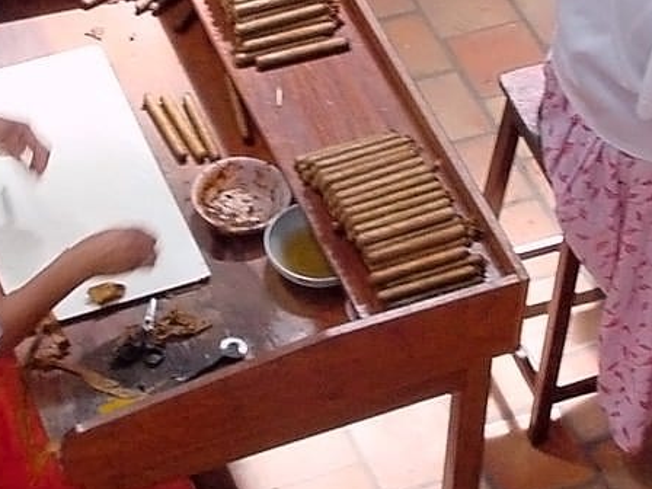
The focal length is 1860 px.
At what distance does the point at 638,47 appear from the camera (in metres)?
3.25

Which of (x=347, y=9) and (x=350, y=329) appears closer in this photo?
(x=350, y=329)

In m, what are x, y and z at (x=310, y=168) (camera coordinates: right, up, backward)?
(-0.03, 0.13, -3.19)

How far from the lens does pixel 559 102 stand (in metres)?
3.61

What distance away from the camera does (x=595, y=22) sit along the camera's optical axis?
3339 millimetres

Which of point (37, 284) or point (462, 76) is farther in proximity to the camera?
point (462, 76)

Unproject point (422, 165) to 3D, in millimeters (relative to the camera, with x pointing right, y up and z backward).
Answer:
(165, 135, -3173)

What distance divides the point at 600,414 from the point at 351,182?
3.99ft

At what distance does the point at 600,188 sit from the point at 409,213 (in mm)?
591

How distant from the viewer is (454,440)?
325 centimetres

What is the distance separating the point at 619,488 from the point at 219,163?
1.24m

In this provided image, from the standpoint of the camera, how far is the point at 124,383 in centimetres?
301

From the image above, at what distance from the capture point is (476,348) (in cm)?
306

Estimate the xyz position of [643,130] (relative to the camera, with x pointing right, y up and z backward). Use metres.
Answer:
(0.58, 0.21, -3.38)

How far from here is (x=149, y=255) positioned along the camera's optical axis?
10.0ft

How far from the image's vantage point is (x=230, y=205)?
3.25 m

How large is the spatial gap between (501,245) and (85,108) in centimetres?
86

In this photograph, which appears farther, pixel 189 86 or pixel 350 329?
pixel 189 86

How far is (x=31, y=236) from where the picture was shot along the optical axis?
323 centimetres

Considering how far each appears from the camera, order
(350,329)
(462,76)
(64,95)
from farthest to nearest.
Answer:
(462,76) → (64,95) → (350,329)

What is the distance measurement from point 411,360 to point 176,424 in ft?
1.30

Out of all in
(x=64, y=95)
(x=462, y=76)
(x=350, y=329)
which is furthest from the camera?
(x=462, y=76)

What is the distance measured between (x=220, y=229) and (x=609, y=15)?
786 millimetres
